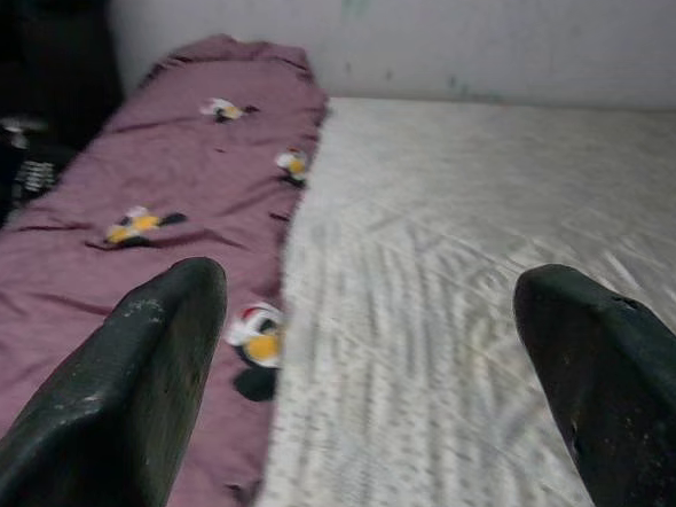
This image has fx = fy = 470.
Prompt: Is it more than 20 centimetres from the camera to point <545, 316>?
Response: No

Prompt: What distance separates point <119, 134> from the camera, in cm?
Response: 100.9 centimetres

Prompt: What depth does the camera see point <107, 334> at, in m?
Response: 0.067 metres

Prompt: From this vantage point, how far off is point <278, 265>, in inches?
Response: 26.3 inches

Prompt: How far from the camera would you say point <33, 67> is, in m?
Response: 1.004 metres

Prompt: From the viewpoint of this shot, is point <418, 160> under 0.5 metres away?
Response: No

